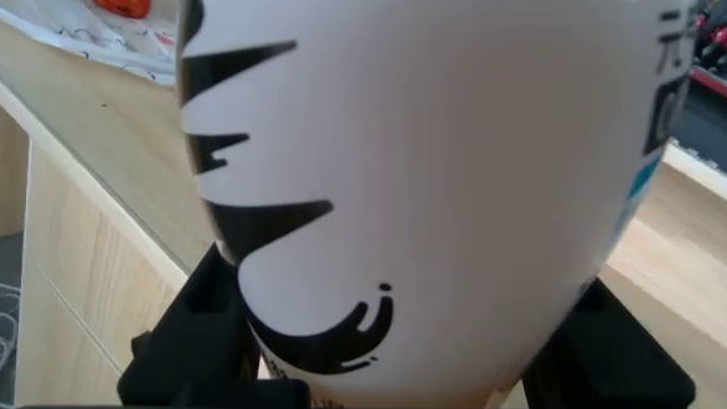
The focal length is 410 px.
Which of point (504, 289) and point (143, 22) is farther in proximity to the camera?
point (143, 22)

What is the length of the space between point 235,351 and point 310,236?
1.26 inches

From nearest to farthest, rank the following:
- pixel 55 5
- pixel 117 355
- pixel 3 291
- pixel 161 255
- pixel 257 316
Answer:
pixel 257 316
pixel 161 255
pixel 117 355
pixel 55 5
pixel 3 291

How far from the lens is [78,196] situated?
0.279 m

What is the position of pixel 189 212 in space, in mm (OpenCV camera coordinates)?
(-131, 6, 300)

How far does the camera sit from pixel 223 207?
0.062 metres

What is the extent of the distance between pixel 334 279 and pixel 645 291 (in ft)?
1.990

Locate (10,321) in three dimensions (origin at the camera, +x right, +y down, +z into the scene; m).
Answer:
(-0.955, 0.318, 1.057)

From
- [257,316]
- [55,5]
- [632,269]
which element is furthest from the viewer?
[632,269]

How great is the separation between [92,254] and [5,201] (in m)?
1.193

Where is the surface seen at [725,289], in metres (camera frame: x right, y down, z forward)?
(0.447, 0.105, 0.510)

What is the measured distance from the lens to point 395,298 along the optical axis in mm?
61

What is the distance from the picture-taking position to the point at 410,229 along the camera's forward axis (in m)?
0.055

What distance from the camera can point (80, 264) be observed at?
1.024ft

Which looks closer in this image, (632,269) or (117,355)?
(117,355)

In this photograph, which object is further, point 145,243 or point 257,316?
point 145,243

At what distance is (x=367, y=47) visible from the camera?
4.5 cm

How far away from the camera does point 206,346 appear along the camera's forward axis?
0.238 feet

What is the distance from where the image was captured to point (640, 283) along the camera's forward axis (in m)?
0.544

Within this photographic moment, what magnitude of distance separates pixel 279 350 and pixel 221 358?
1.0 cm

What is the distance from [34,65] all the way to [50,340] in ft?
0.945

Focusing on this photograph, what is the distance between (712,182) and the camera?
1.423ft

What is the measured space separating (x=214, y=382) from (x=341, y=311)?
25 mm
